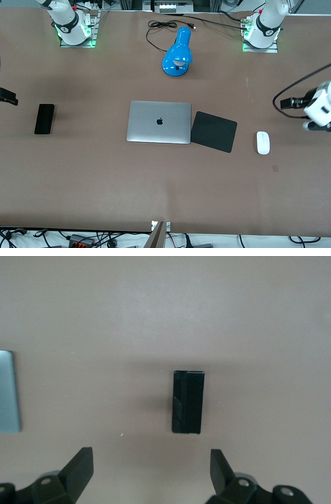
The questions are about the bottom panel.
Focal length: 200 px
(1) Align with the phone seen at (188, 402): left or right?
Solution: right
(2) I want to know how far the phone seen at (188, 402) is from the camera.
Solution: 475 mm
